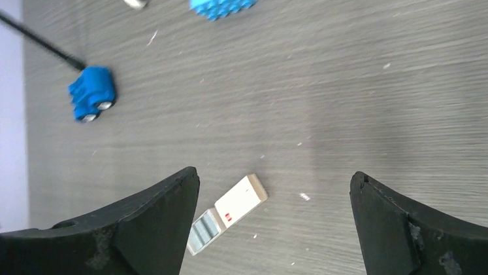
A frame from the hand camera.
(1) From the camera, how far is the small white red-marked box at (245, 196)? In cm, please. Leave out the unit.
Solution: 28.7
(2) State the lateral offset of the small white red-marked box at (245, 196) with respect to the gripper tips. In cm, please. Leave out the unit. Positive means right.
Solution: -3.1
